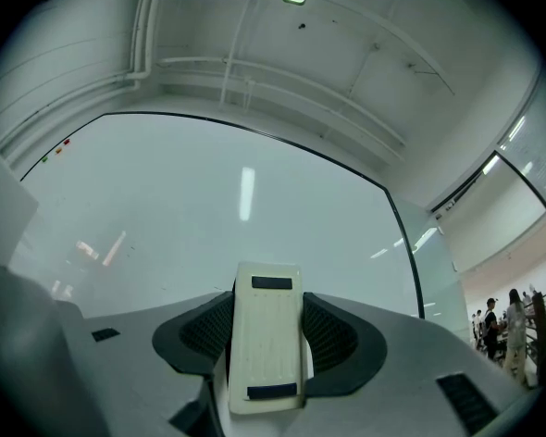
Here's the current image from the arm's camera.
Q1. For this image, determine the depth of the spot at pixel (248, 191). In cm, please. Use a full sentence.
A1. Seen from the camera, the spot at pixel (248, 191) lies at a depth of 19.8 centimetres.

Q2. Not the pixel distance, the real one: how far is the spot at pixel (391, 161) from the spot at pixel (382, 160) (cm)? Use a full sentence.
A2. The spot at pixel (391, 161) and the spot at pixel (382, 160) are 14.9 centimetres apart.

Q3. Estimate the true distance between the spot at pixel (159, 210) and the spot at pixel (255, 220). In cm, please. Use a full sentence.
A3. The real-world distance between the spot at pixel (159, 210) and the spot at pixel (255, 220) is approximately 11.9 centimetres.

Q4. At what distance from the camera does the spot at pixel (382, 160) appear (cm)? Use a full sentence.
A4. From the viewpoint of this photo, the spot at pixel (382, 160) is 170.7 centimetres away.

